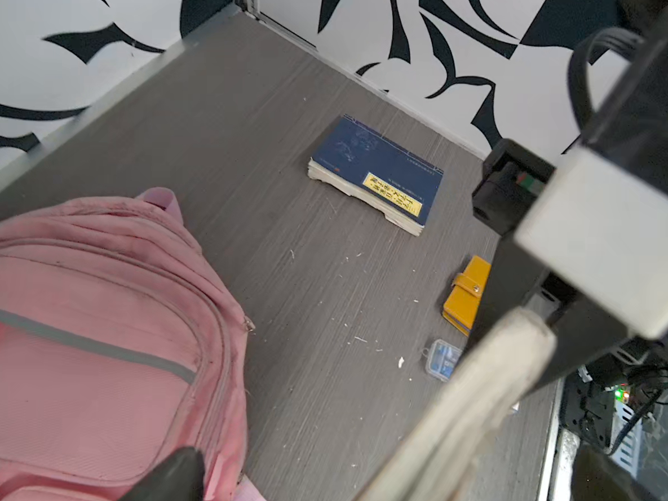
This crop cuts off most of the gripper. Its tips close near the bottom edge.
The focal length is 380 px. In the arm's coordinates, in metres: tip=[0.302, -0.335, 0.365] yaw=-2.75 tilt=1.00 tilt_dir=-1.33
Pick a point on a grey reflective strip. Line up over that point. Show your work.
Grey reflective strip: at (66, 338)
Spot straight below the gripper: (378, 474)
Offset right in the picture ≈ -0.209 m
Offset up in the picture ≈ 0.102 m
Picture right, in the arm's axes = (cos(yaw), sin(yaw)) = (cos(-2.75), sin(-2.75)) = (-0.924, -0.382)
Picture up, in the arm's axes = (-sin(yaw), cos(yaw)) = (0.382, -0.924)
Move = offset right · picture right + offset up · picture up = -0.209 · (-0.924, -0.382) + 0.102 · (0.382, -0.924) = (0.232, -0.014) m
Target = tip + move = (0.302, -0.335) + (0.232, -0.014) = (0.534, -0.349) m
Length of the move = √(0.232² + (-0.014)²) = 0.232 m
Already lined up (within 0.02 m)? 0.232 ≥ 0.02, so no
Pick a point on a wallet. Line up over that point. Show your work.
Wallet: at (468, 287)
Spot straight below the gripper: (378, 474)
Offset right in the picture ≈ 0.207 m
Offset up in the picture ≈ 0.222 m
Picture right, in the arm's axes = (cos(yaw), sin(yaw)) = (cos(-2.75), sin(-2.75)) = (-0.924, -0.382)
Picture up, in the arm's axes = (-sin(yaw), cos(yaw)) = (0.382, -0.924)
Move = offset right · picture right + offset up · picture up = 0.207 · (-0.924, -0.382) + 0.222 · (0.382, -0.924) = (-0.106, -0.284) m
Target = tip + move = (0.302, -0.335) + (-0.106, -0.284) = (0.196, -0.619) m
Length of the move = √((-0.106)² + (-0.284)²) = 0.303 m
Already lined up (within 0.02 m)? 0.303 ≥ 0.02, so no
